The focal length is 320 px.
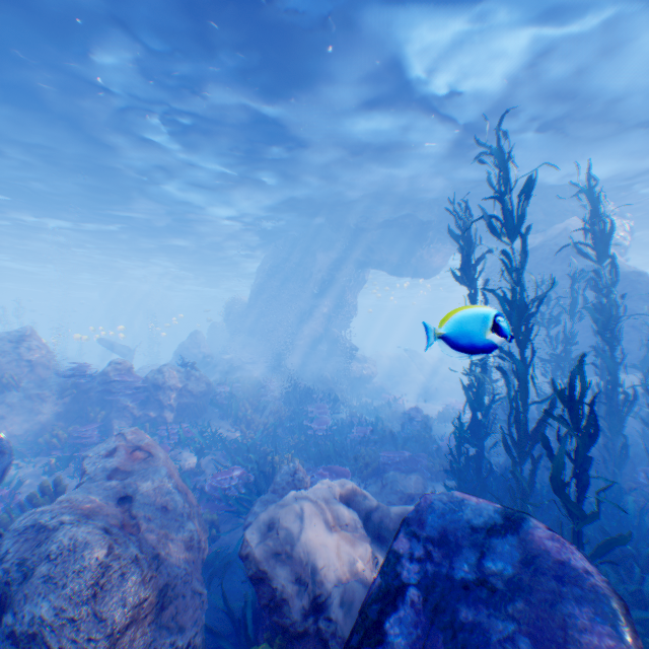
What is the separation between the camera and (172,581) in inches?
175

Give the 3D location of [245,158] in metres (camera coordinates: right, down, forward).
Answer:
(-3.63, -7.66, 14.98)

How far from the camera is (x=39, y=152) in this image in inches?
583

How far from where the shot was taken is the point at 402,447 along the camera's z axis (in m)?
12.7

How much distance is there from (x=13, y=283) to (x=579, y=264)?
231 ft

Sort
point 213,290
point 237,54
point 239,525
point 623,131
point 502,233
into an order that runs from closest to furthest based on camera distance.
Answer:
point 502,233, point 239,525, point 237,54, point 623,131, point 213,290

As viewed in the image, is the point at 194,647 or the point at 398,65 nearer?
the point at 194,647

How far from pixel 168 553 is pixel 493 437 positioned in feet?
40.9

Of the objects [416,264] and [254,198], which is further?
[416,264]

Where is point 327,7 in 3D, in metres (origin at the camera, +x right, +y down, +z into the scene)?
(0.06, -7.97, 8.16)

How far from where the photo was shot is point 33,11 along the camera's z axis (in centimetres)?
841

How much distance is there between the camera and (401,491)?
9133mm

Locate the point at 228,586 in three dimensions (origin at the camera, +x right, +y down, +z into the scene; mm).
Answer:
(-1815, 4964, 6145)

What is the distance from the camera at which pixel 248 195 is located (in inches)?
736

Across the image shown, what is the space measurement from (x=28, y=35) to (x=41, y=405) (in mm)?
10964

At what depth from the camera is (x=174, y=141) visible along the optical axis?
13781 mm

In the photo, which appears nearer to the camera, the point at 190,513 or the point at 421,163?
the point at 190,513

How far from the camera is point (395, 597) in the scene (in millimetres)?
2826

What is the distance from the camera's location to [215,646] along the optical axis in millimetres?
4855

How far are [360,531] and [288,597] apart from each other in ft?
4.59

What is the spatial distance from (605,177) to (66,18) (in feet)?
72.5

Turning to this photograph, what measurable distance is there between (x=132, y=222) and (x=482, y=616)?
1084 inches

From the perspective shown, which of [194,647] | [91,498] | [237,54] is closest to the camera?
[194,647]
